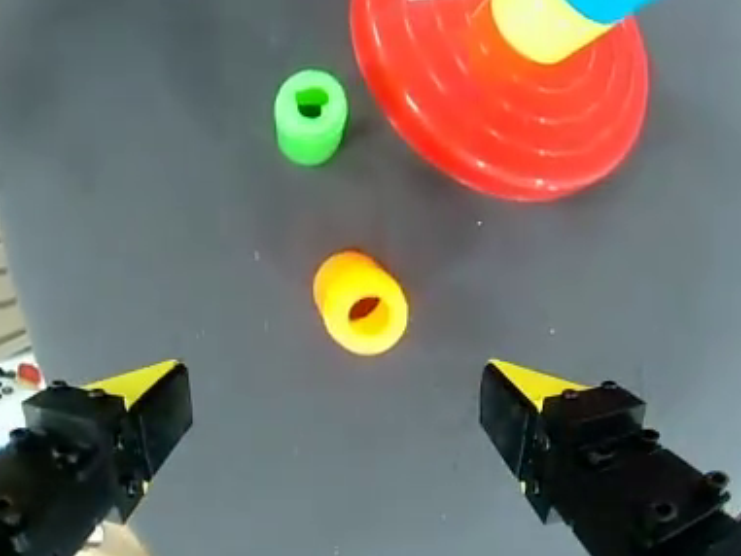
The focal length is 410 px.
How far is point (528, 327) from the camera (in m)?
0.20
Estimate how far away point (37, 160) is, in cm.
16.4
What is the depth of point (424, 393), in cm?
19.1
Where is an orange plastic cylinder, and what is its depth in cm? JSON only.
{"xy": [360, 300], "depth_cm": 13.8}
